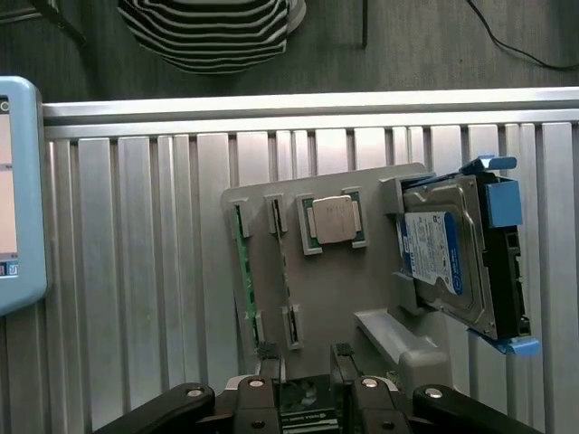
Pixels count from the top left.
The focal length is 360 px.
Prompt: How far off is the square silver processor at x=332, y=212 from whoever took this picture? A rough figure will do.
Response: 13 in

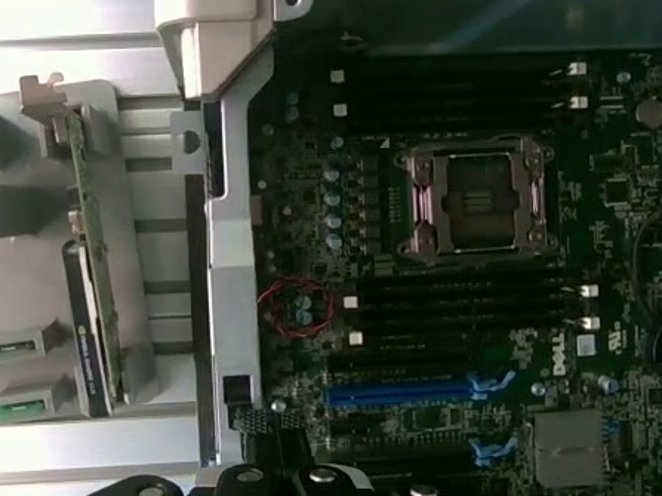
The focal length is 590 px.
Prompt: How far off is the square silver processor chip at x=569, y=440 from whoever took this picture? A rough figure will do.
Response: 14 in

